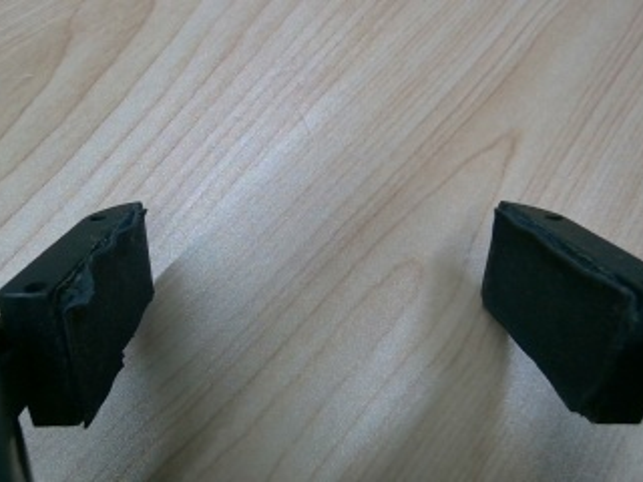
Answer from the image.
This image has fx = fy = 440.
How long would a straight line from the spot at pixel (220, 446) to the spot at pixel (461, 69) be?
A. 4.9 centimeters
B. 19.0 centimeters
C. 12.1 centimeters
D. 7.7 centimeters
C. 12.1 centimeters
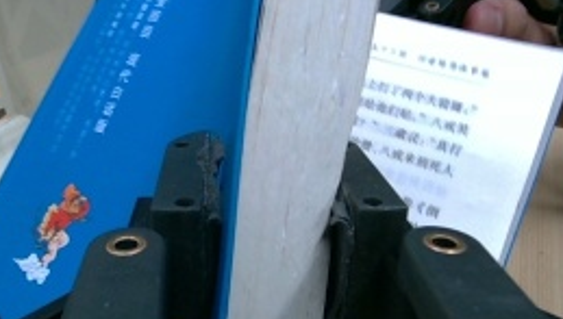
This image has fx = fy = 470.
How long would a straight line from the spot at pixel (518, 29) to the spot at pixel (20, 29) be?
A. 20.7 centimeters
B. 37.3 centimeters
B. 37.3 centimeters
